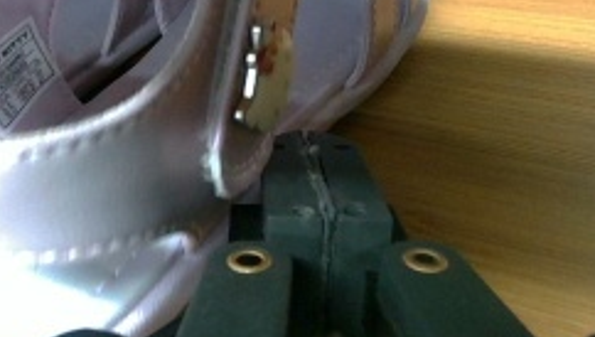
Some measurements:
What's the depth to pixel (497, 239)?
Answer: Pixel (497, 239) lies at roughly 11.4 cm from the camera.
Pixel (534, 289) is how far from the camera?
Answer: The estimated depth of pixel (534, 289) from the camera is 10.6 cm.
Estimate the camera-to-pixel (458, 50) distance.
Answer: From the lens, pixel (458, 50) is about 15.6 cm away.
